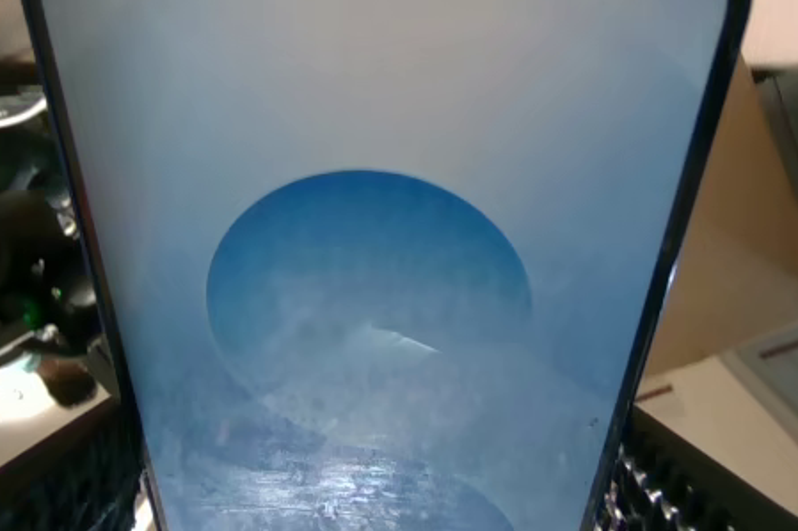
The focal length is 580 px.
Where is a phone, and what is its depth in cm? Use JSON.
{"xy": [384, 98], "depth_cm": 7.0}
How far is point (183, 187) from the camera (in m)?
0.07
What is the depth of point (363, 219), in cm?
7.6
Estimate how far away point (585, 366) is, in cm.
8.4
